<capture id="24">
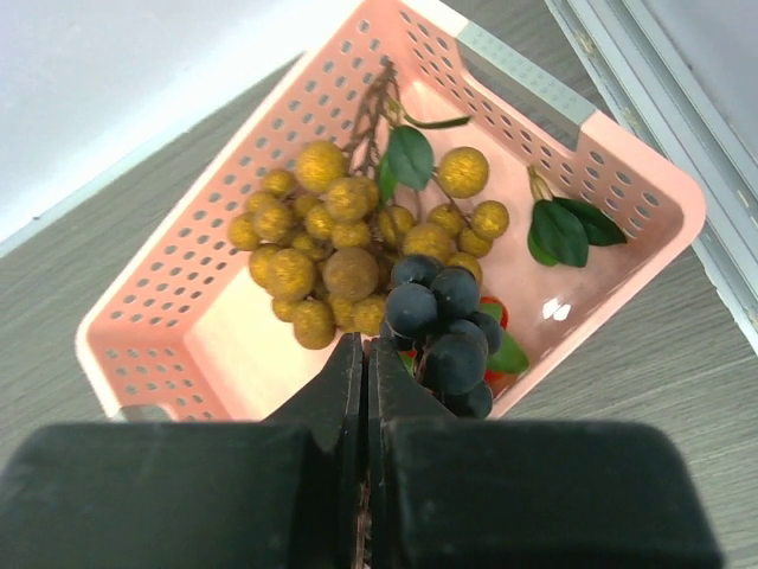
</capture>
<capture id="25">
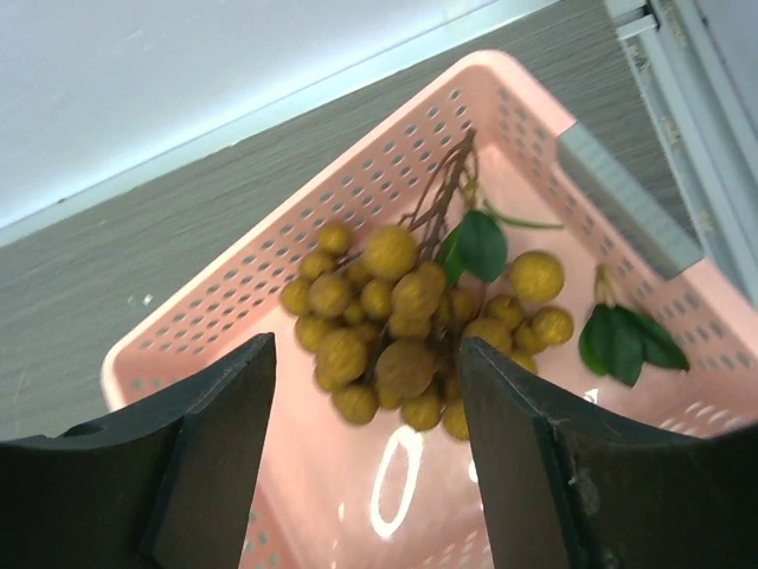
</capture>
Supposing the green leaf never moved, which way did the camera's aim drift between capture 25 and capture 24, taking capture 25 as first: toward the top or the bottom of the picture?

the bottom

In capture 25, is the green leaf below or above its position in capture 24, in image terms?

below

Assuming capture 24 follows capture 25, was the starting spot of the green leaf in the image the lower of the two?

yes

